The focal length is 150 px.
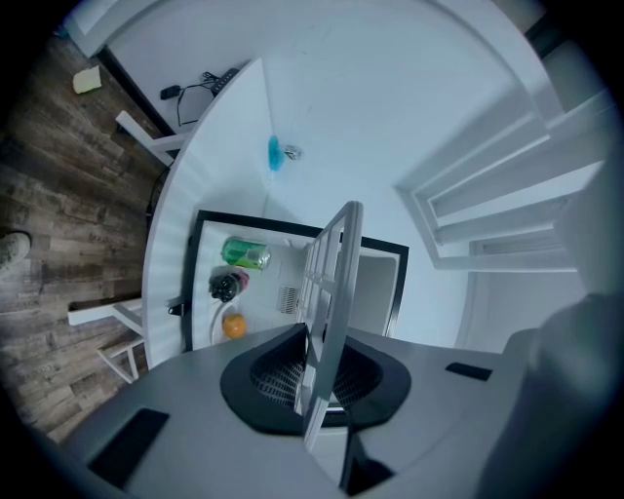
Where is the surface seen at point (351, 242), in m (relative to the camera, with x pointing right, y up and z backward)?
(0.020, 0.005, -0.075)

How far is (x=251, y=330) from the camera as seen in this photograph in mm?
392

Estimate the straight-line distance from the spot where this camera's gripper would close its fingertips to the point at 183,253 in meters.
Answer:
0.29

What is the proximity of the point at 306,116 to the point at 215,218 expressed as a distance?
56.3 cm

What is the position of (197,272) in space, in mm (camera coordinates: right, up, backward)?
(-224, -40, -244)

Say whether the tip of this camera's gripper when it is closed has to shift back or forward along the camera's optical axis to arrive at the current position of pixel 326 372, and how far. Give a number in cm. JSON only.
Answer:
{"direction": "back", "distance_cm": 4.2}

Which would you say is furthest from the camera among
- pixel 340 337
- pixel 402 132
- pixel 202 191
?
pixel 402 132

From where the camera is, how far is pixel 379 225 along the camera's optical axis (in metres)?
0.70

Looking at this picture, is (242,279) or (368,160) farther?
(368,160)

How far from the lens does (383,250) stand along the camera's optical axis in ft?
0.83

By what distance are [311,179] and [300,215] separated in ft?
0.65

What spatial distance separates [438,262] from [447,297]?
25.4 cm

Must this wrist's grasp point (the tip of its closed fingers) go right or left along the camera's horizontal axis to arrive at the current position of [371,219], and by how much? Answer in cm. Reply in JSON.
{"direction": "right", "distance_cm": 29.1}

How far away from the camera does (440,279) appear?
0.73 m

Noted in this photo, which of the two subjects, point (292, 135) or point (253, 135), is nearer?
point (253, 135)

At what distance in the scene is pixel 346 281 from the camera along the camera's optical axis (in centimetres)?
7.2

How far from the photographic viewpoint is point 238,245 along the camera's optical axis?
30.7cm

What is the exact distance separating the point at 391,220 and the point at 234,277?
744 millimetres

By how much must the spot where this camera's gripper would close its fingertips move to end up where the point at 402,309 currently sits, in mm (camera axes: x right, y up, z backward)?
(472, -255, -575)

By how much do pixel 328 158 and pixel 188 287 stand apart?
776mm

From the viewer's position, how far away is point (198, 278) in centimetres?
24.9

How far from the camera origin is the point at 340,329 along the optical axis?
0.07 meters

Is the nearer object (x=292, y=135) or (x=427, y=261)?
(x=292, y=135)

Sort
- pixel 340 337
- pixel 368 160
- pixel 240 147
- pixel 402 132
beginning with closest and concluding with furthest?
pixel 340 337 < pixel 240 147 < pixel 402 132 < pixel 368 160

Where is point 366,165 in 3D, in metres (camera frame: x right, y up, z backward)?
(0.282, 0.454, -0.680)

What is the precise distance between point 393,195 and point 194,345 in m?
0.98

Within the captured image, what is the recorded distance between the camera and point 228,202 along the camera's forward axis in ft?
1.20
